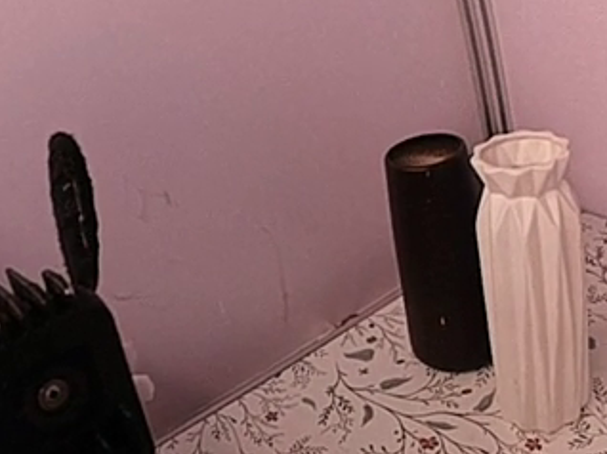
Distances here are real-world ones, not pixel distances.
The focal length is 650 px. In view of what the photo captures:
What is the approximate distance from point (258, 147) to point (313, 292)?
0.194 meters

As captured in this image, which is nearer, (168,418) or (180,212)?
(180,212)

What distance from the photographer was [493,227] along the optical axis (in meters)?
0.437

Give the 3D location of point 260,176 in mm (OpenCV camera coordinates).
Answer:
(-46, -54, 697)

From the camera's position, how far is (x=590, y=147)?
2.389 feet

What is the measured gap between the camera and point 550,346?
461 mm

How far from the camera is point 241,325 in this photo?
732mm

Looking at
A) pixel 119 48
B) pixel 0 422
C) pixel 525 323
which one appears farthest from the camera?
pixel 119 48

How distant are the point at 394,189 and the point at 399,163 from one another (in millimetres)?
23

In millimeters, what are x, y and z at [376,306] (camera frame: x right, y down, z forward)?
(92, 98, 808)

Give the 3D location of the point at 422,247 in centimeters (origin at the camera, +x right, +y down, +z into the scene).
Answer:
(10.1, 1.7, 54.8)

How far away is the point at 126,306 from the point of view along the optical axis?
651 mm

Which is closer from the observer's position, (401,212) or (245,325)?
(401,212)

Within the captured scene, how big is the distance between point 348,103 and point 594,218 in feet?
1.109

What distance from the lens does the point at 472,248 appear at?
0.540m

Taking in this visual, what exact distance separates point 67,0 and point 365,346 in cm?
45.3

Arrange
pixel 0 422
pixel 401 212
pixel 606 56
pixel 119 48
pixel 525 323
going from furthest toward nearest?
1. pixel 606 56
2. pixel 119 48
3. pixel 401 212
4. pixel 525 323
5. pixel 0 422

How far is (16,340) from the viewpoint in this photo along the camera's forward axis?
0.113m

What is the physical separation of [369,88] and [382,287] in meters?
0.255

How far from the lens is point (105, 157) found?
0.603 m

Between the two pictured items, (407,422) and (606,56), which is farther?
(606,56)

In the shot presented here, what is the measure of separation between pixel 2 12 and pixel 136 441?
0.506 metres

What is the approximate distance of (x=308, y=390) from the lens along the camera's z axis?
639mm
